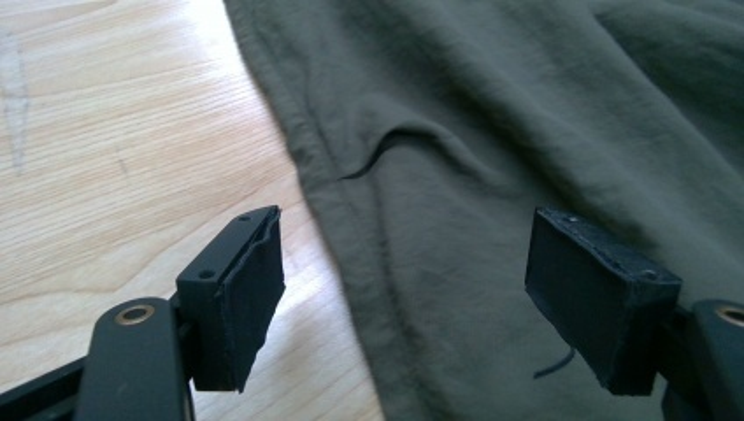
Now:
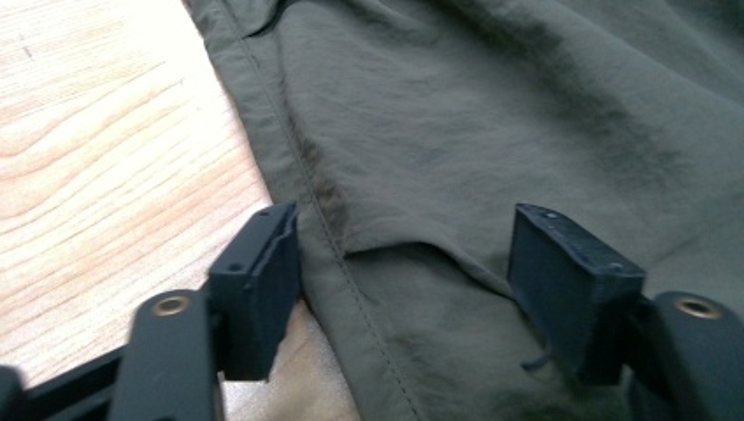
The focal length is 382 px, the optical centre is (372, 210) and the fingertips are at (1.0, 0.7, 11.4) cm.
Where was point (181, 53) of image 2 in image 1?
[271, 182]
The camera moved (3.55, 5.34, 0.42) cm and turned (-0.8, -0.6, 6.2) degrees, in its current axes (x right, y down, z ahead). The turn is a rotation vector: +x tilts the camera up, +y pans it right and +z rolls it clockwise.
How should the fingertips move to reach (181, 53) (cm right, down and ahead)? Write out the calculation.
Match in image 1: (271, 182)
Lens distortion: small
Corrected for the turn = (271, 182) rotated by (0.8, 0.6, -6.2) degrees = (272, 188)
Parallax in y = 188 − 53 = 135 px
Pixels from centre = 188 − 210 = -22 px
Depth = (focal length × move down − pixels from centre × move ahead) / parallax = (382 × 5.34 − (-22) × 0.42) / 135 = (2039.88 − (-9.24)) / 135 = 2049.12 / 135 = 15.2 cm
Right of the camera = (x − centre x) × depth / focal length = (181 − 372) × 15.2 / 382 = -7.6 cm
Down from the camera = (y − centre y) × depth / focal length = (53 − 210) × 15.2 / 382 = -6.2 cm
From the fingertips = (right, down, depth) − fingertips = (-7.6, -6.2, 15.2) − (1.0, 0.7, 11.4) = (-8.6, -6.9, 3.8) cm
Would closing now pinch that exact spot? no
